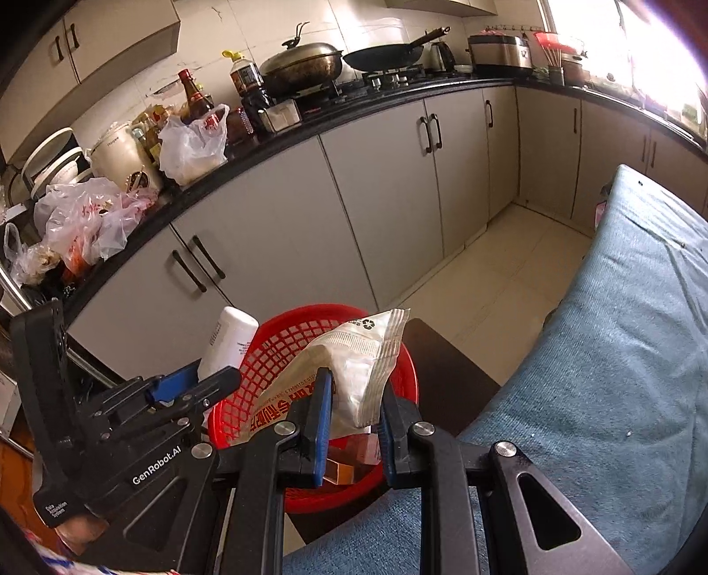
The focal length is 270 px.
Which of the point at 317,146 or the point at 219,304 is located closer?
the point at 317,146

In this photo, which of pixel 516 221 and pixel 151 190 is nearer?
pixel 151 190

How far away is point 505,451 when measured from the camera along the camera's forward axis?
62mm

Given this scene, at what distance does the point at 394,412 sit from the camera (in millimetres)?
88

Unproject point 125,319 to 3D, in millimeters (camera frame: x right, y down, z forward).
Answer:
(-530, 32, 481)

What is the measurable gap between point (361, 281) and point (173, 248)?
590mm

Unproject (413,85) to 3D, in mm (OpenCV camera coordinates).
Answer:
(212, -717, 651)

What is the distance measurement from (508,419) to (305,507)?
15.5 cm

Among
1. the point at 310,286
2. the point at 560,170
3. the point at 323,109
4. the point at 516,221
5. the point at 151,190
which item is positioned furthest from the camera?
the point at 516,221

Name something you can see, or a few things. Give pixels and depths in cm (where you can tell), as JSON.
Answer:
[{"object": "dark stool", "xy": [443, 358], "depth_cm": 39.8}, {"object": "bottle", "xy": [228, 341], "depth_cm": 17.9}, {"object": "white snack bag", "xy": [354, 367], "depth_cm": 11.7}, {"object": "blue cloth", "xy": [620, 354]}]

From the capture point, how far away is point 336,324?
0.294m

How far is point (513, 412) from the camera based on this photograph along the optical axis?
0.366ft

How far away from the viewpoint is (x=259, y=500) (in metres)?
0.048

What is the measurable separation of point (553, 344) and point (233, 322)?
20.9cm

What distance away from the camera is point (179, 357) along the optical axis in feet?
2.064

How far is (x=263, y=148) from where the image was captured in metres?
0.493

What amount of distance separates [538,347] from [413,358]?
289 mm

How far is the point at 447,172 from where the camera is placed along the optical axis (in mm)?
868
